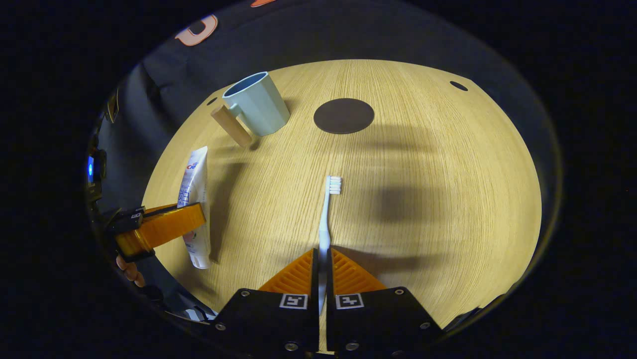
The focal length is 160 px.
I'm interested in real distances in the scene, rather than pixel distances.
A straight line from pixel (373, 293) to pixel (289, 219) would be 0.117m long.
In the real scene, pixel (194, 220) and pixel (295, 266) are separated by 0.109m, point to point.
In camera coordinates, pixel (295, 266) has a depth of 0.106m.
Seen from the camera, pixel (377, 133) lies at a depth of 0.181m.
Along the camera's viewing axis, pixel (383, 273) is 0.116m out.
In camera coordinates, pixel (365, 139) has a depth of 0.181m.
